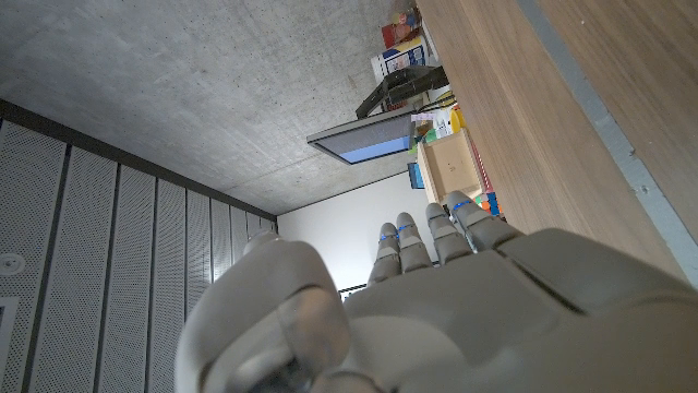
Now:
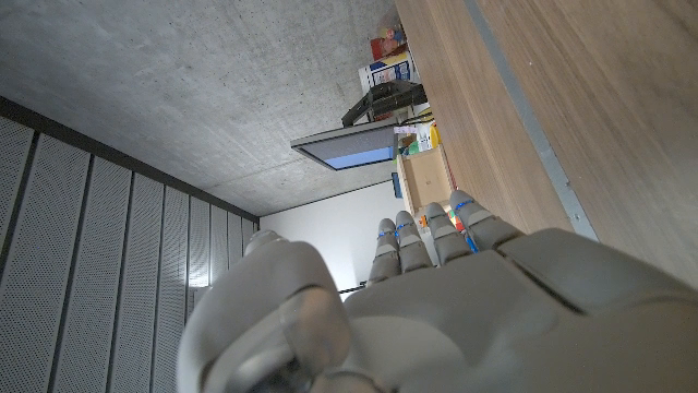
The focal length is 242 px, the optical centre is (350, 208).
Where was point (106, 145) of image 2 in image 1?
[131, 154]
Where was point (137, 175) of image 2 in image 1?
[161, 180]
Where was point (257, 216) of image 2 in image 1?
[275, 215]
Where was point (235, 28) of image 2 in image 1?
[246, 28]
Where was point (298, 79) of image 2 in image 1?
[309, 74]
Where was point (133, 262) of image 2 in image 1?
[162, 264]
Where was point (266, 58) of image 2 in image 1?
[278, 55]
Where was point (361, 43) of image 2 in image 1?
[372, 31]
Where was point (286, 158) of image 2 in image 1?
[300, 156]
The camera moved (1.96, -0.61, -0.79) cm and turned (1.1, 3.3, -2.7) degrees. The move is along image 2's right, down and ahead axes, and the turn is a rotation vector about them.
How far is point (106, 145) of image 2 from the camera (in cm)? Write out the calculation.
In image 1: (131, 154)
Lens distortion: small
Corrected for the turn = (131, 154) rotated by (-1.1, -3.3, 2.7) degrees = (108, 145)
Shift in x = 108 − 106 = 2 px, too small to triangulate
Depth by eye ≈ 133.9 cm
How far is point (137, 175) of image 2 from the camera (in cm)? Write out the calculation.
In image 1: (161, 180)
Lens distortion: small
Corrected for the turn = (161, 180) rotated by (-1.1, -3.3, 2.7) degrees = (140, 174)
Shift in x = 140 − 137 = 3 px, too small to triangulate
Depth by eye ≈ 147.5 cm
